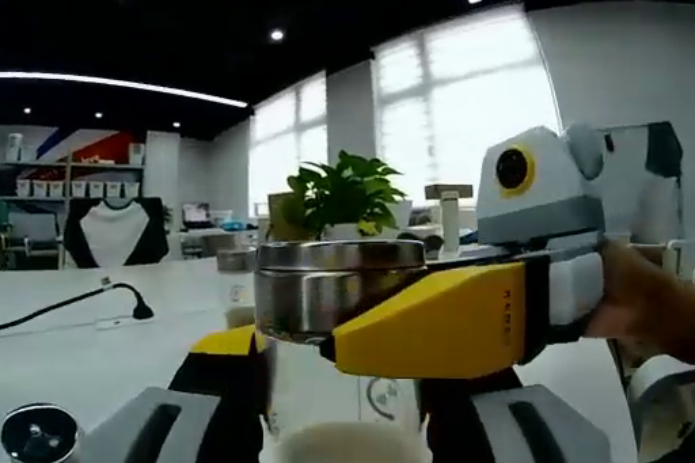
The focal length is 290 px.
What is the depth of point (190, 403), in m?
0.054
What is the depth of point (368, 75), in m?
2.801
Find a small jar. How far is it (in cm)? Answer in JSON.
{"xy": [235, 265], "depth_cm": 29.9}
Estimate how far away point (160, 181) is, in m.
4.219
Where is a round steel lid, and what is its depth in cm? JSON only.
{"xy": [373, 253], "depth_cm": 7.2}
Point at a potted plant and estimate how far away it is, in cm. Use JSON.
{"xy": [344, 198], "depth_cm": 89.2}
